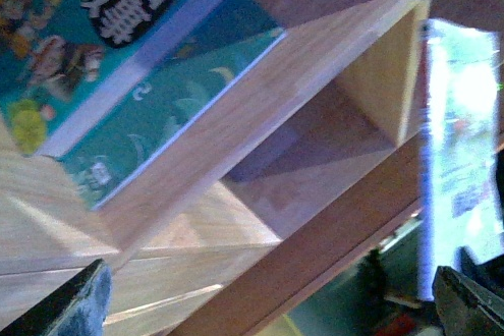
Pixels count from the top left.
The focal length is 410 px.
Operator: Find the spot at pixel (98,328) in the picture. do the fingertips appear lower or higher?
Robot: Higher
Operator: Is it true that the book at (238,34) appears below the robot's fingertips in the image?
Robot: No
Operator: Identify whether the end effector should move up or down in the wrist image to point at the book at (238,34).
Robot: Up
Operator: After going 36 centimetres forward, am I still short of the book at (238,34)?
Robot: No
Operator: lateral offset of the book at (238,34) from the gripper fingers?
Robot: Left 0.5 centimetres
